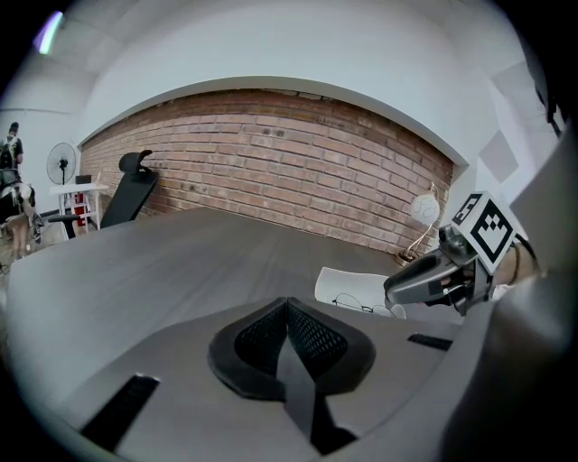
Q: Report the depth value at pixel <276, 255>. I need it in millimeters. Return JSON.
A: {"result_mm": 369}
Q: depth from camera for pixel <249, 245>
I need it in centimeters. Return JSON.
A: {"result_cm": 39.0}
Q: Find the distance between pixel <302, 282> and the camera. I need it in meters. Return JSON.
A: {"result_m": 0.278}
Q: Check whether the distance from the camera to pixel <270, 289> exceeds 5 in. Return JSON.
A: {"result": true}
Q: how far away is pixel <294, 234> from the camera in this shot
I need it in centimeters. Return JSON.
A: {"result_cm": 60.2}
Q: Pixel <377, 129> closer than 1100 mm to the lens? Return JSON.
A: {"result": true}
